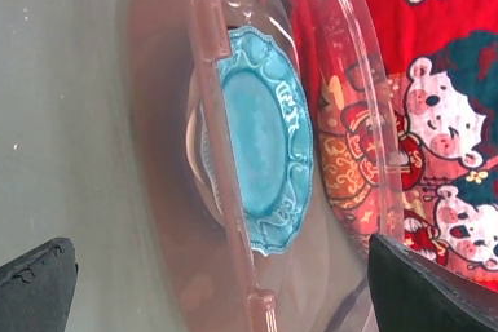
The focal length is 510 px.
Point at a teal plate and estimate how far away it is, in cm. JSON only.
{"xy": [268, 144], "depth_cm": 49.6}
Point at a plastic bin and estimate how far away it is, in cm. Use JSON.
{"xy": [184, 260], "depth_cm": 40.7}
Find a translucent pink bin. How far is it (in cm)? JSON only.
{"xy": [346, 14], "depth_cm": 55.0}
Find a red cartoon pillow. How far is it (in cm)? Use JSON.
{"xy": [468, 27], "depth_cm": 56.4}
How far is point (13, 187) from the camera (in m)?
0.298
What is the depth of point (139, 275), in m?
0.380
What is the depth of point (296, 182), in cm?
52.3
